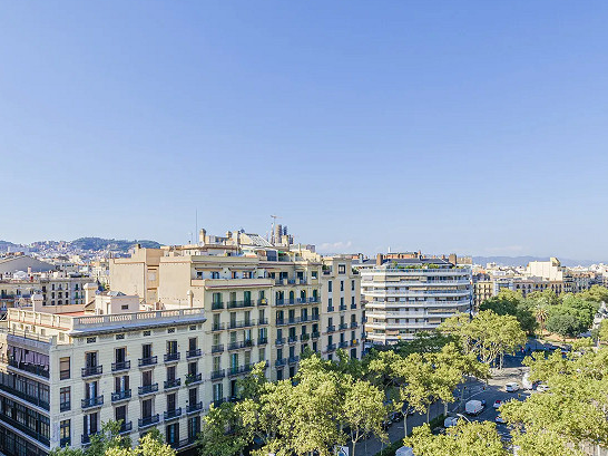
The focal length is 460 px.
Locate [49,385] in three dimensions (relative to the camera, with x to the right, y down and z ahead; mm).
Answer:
(-20837, 12976, 37121)

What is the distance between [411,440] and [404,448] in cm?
1586

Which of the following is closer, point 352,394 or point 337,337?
point 352,394

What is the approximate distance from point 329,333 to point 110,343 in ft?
109

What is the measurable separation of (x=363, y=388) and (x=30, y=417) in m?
29.8

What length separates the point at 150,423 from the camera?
43.1 metres

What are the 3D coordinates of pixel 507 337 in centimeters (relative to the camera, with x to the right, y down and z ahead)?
(3492, 1907, 7902)

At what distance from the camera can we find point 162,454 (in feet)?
89.7

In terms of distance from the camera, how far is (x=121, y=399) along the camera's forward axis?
4123cm

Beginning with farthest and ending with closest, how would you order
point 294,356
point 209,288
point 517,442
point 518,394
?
1. point 518,394
2. point 294,356
3. point 209,288
4. point 517,442

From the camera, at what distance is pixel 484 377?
60.8m

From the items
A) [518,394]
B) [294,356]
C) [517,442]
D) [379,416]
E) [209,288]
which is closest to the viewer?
[517,442]

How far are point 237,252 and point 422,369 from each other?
31.1 metres

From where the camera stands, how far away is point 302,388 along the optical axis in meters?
39.1

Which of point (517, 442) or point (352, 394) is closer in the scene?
point (517, 442)

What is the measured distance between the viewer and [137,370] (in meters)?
42.8

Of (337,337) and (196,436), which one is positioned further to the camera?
(337,337)

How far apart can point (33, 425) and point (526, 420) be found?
1682 inches

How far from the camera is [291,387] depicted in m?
41.6

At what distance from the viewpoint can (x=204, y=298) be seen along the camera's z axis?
49.8m

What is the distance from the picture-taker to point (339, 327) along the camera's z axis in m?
68.5

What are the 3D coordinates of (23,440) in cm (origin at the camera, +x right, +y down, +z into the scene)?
(-2543, 1944, 4093)

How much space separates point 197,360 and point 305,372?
1156 centimetres
